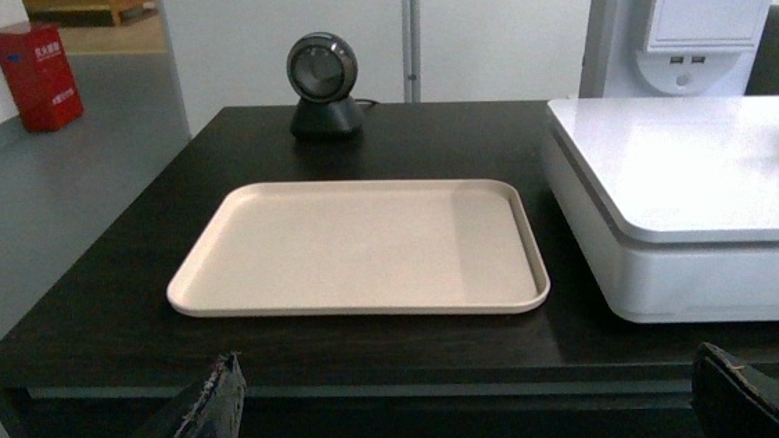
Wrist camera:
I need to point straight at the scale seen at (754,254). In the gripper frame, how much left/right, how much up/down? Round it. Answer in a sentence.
It's 21 cm right and 12 cm down.

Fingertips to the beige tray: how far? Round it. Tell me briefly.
About 41 cm straight-line.

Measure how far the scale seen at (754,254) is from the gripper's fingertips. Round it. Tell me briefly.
About 34 cm straight-line.

